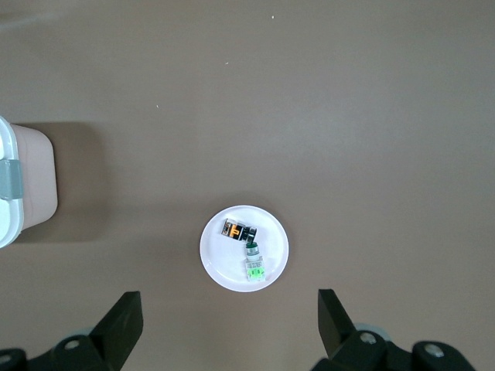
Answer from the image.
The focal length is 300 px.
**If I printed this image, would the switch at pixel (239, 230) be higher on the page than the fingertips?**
yes

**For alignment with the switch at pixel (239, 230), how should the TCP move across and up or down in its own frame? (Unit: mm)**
5 left and 80 down

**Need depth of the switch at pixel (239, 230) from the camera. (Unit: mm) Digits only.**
606

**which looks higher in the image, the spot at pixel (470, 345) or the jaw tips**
the jaw tips

